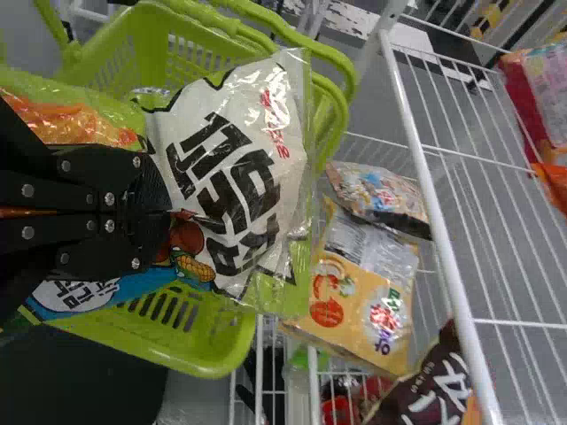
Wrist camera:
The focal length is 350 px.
Please tell me the depth of the point at (351, 273) as seen from the camera. A rough figure will do.
Answer: 0.47 m
Check if the point at (411, 379) is closer to camera than the point at (407, 306).
Answer: Yes
Could you estimate how far the point at (532, 137) is from the camera? A rough figure will do.
Answer: 0.40 m
How far back from the lens is the point at (494, 411)? A rough figure will do.
Answer: 0.21 m
Is distance camera to the point at (345, 215) smaller than 0.8 m?
Answer: Yes
